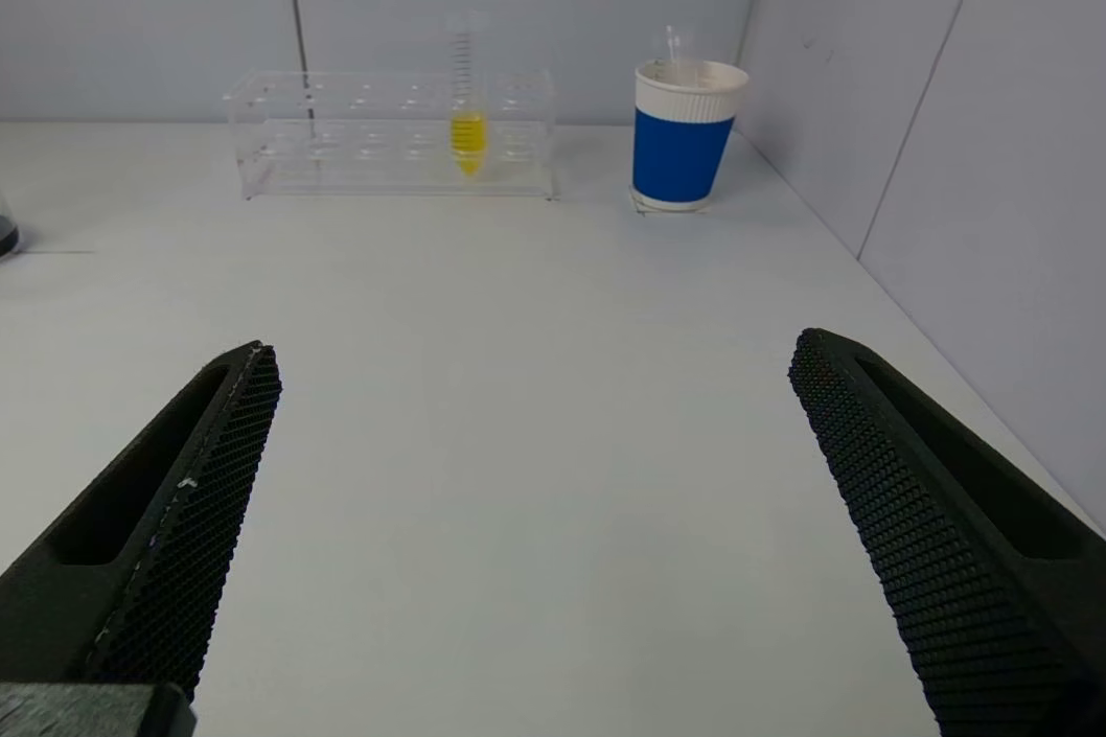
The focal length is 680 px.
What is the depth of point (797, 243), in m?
0.47
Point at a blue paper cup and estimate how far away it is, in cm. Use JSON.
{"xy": [689, 90], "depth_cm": 44.1}
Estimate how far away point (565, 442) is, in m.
0.31
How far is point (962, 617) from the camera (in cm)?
7.9
